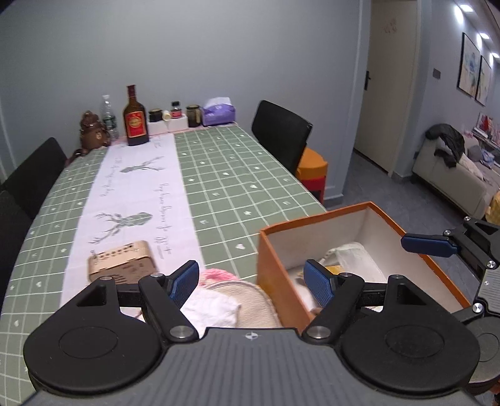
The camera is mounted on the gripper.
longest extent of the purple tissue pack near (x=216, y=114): 0.147 m
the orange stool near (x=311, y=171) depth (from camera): 1.070 m
